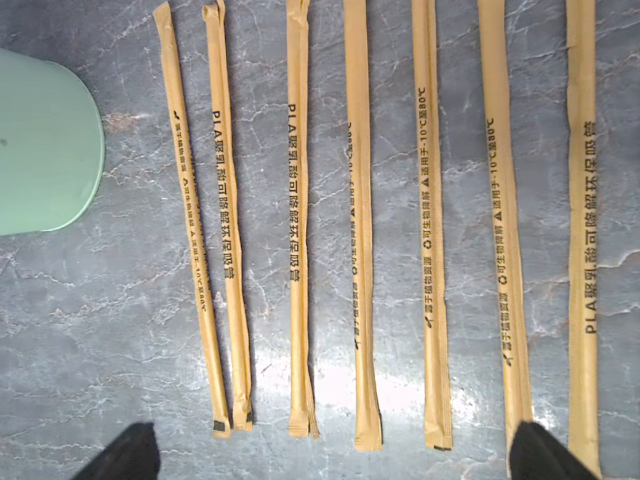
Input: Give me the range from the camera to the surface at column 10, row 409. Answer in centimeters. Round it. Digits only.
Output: 31
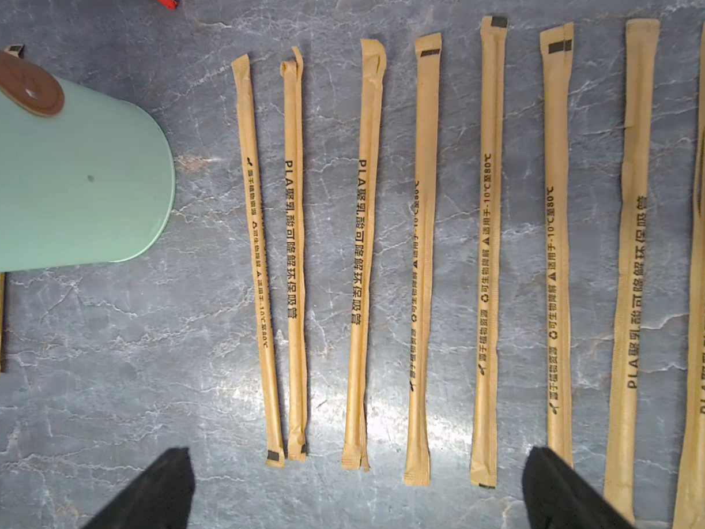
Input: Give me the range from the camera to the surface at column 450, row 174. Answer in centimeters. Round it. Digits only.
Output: 21
